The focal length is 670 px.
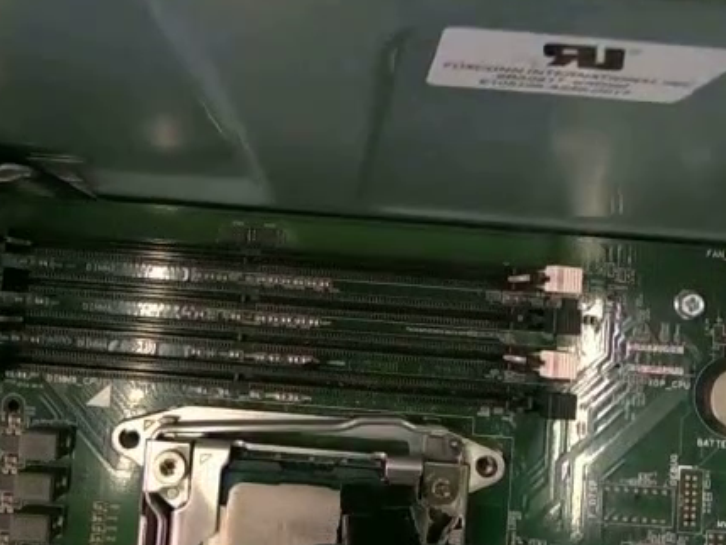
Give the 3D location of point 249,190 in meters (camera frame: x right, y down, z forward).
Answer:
(-0.026, -0.019, 0.155)

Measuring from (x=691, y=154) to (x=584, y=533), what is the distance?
116 mm

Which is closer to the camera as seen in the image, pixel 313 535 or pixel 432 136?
pixel 432 136

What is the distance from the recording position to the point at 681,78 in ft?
0.24

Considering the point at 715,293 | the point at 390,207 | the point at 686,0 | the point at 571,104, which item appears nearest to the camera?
the point at 686,0

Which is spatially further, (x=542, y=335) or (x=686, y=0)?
(x=542, y=335)

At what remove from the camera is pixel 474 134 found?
0.327ft

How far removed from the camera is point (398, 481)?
170mm

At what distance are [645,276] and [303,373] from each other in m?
0.10

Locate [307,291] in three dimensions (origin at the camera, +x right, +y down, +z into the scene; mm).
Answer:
(-15, 5, 177)

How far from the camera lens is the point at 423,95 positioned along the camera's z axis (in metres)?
0.08

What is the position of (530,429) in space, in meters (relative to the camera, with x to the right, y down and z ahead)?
(0.044, 0.041, 0.180)

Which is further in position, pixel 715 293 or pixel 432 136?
pixel 715 293

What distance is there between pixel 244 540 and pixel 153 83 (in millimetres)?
121

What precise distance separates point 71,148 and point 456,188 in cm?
7.8

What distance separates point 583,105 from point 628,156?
1.01 inches

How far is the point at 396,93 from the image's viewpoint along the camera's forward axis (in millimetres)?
84

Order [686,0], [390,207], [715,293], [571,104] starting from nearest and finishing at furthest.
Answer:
[686,0] < [571,104] < [390,207] < [715,293]

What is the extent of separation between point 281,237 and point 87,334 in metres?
0.06

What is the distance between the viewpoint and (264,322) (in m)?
0.18

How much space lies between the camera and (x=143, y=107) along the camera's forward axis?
100 mm

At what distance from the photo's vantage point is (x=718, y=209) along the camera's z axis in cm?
14.0

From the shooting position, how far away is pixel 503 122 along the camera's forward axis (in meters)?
0.09
